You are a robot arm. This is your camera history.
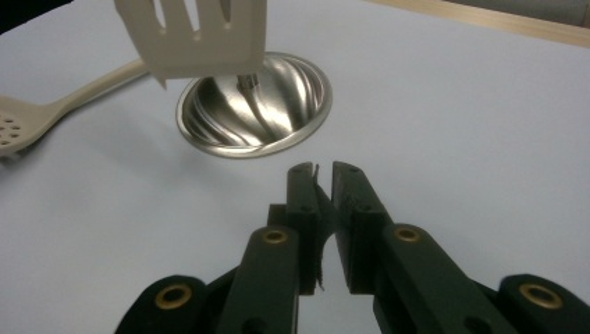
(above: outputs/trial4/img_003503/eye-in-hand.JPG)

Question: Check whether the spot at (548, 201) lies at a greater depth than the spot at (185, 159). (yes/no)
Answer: no

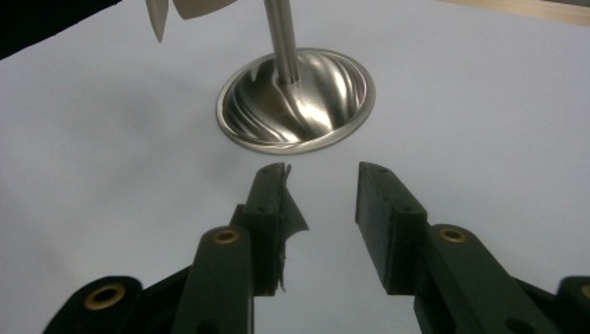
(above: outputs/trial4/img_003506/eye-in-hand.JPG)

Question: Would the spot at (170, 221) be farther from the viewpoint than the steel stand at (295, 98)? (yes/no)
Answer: no

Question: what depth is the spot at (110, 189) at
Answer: 240 millimeters

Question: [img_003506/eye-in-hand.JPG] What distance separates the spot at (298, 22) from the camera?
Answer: 362 millimeters

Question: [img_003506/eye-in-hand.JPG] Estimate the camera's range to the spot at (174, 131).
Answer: 272 millimeters

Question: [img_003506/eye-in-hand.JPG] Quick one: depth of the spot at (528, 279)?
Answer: 166 millimeters

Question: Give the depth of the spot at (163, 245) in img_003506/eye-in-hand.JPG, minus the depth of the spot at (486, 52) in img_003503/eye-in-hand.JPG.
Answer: -94 millimeters

